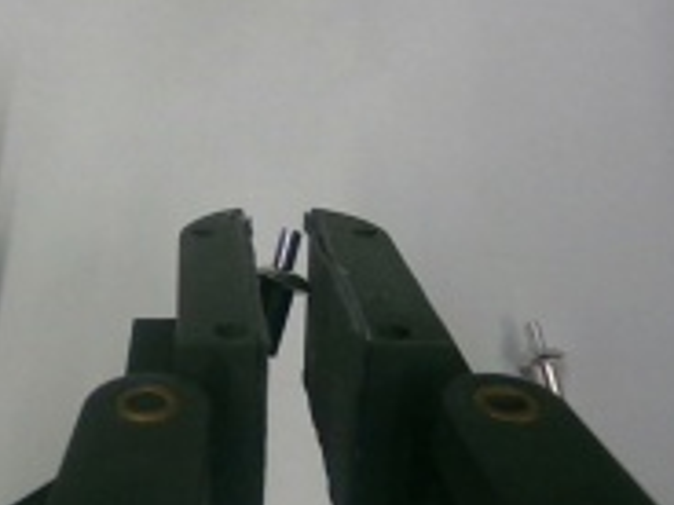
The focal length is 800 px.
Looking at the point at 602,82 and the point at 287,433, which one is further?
the point at 602,82

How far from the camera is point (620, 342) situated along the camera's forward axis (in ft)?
0.579

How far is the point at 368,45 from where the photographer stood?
19.7cm

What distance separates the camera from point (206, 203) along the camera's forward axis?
0.184 m

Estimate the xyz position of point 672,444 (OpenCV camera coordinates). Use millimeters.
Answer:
(65, 38, 170)

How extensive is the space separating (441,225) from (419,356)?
0.382 ft

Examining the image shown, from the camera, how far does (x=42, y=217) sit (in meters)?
0.181

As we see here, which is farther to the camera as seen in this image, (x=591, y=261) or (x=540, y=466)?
(x=591, y=261)

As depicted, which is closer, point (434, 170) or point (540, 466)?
point (540, 466)

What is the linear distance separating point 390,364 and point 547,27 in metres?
0.153

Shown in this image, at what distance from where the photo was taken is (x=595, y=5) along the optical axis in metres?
0.202

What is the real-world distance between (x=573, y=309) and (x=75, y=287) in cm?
10.9

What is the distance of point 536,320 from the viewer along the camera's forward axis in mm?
177

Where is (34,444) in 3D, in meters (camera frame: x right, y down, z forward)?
(-0.065, 0.042, 0.165)

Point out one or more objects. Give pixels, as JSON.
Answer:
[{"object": "small metal pin", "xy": [280, 254]}]

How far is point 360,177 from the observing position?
0.187 meters

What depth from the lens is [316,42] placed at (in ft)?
0.647
